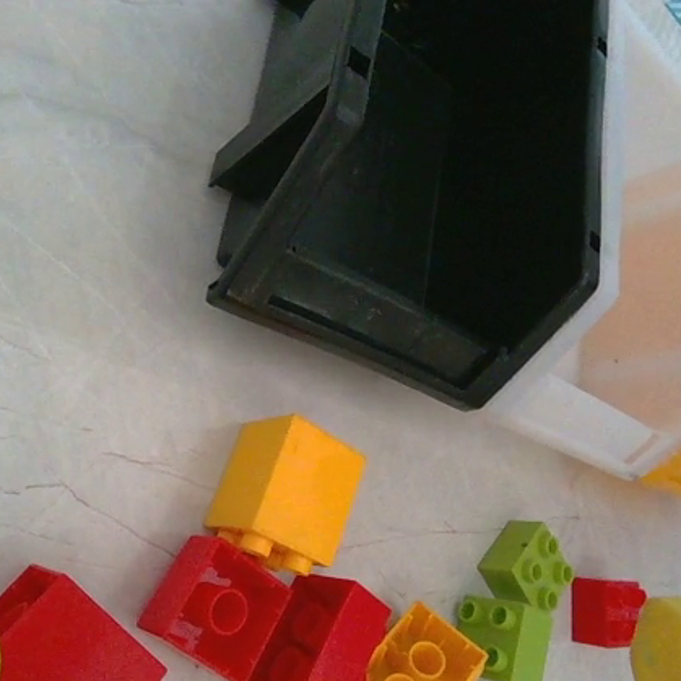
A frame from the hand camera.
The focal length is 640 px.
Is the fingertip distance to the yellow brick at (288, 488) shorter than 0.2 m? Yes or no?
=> Yes
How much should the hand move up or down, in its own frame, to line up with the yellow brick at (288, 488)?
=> 0.039 m down
